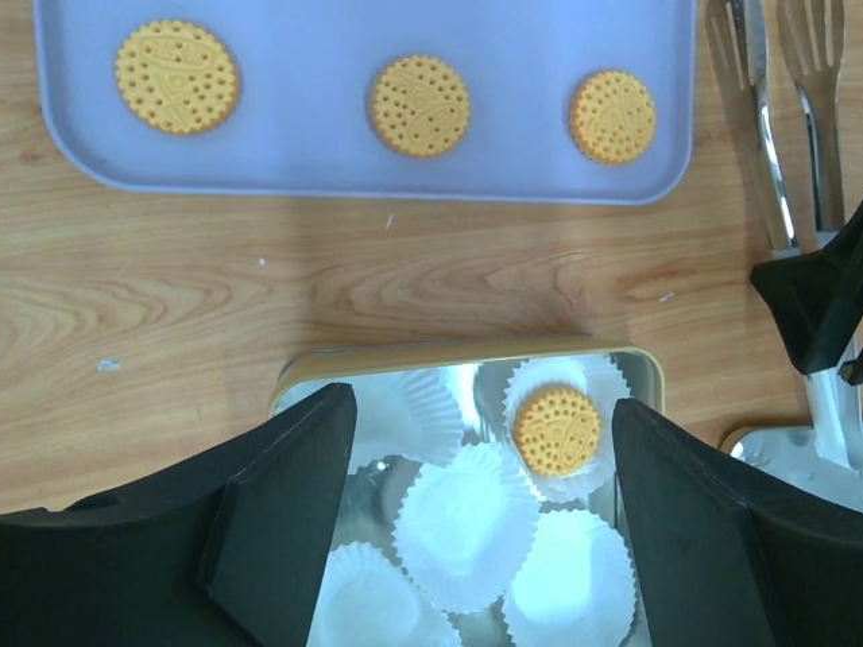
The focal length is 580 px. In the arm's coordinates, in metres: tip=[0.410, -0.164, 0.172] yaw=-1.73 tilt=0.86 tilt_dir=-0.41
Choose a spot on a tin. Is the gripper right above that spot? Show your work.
Tin: at (414, 356)
Where the gripper would land: (416, 359)
Offset right in the image ≈ 0.002 m
Offset up in the image ≈ -0.001 m
Image right, in the arm's axes = (cos(yaw), sin(yaw)) = (cos(-1.73), sin(-1.73)) = (-0.159, -0.987)
Image up, in the arm's axes = (-sin(yaw), cos(yaw)) = (0.987, -0.159)
Move = offset right × image right + offset up × image up = 0.002 × (-0.159, -0.987) + (-0.001) × (0.987, -0.159) = (-0.001, -0.002) m
New position = tip + move = (0.410, -0.164) + (-0.001, -0.002) = (0.409, -0.166) m
Distance to move = √((-0.001)² + (-0.002)²) = 0.002 m
Lined up (within 0.02 m)? 0.002 < 0.02, so yes
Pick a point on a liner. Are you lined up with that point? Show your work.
Liner: at (536, 384)
Where the gripper would land: (416, 359)
Offset right in the image ≈ 0.068 m
Offset up in the image ≈ -0.017 m
Image right, in the arm's axes = (cos(yaw), sin(yaw)) = (cos(-1.73), sin(-1.73)) = (-0.159, -0.987)
Image up, in the arm's axes = (-sin(yaw), cos(yaw)) = (0.987, -0.159)
Move = offset right × image right + offset up × image up = 0.068 × (-0.159, -0.987) + (-0.017) × (0.987, -0.159) = (-0.028, -0.064) m
New position = tip + move = (0.410, -0.164) + (-0.028, -0.064) = (0.382, -0.228) m
Distance to move = √((-0.028)² + (-0.064)²) = 0.070 m
Lined up (within 0.02 m)? 0.070 ≥ 0.02, so no
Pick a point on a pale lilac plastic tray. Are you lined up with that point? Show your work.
Pale lilac plastic tray: at (308, 150)
Where the gripper would land: (416, 359)
Offset right in the image ≈ -0.047 m
Offset up in the image ≈ 0.096 m
Image right, in the arm's axes = (cos(yaw), sin(yaw)) = (cos(-1.73), sin(-1.73)) = (-0.159, -0.987)
Image up, in the arm's axes = (-sin(yaw), cos(yaw)) = (0.987, -0.159)
Move = offset right × image right + offset up × image up = -0.047 × (-0.159, -0.987) + 0.096 × (0.987, -0.159) = (0.102, 0.031) m
New position = tip + move = (0.410, -0.164) + (0.102, 0.031) = (0.512, -0.133) m
Distance to move = √(0.102² + 0.031²) = 0.107 m
Lined up (within 0.02 m)? 0.107 ≥ 0.02, so no
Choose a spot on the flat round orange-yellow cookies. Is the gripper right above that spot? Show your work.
Flat round orange-yellow cookies: at (175, 74)
Where the gripper would land: (416, 359)
Offset right in the image ≈ -0.103 m
Offset up in the image ≈ 0.121 m
Image right, in the arm's axes = (cos(yaw), sin(yaw)) = (cos(-1.73), sin(-1.73)) = (-0.159, -0.987)
Image up, in the arm's axes = (-sin(yaw), cos(yaw)) = (0.987, -0.159)
Move = offset right × image right + offset up × image up = -0.103 × (-0.159, -0.987) + 0.121 × (0.987, -0.159) = (0.136, 0.082) m
New position = tip + move = (0.410, -0.164) + (0.136, 0.082) = (0.546, -0.082) m
Distance to move = √(0.136² + 0.082²) = 0.159 m
Lined up (within 0.02 m)? 0.159 ≥ 0.02, so no
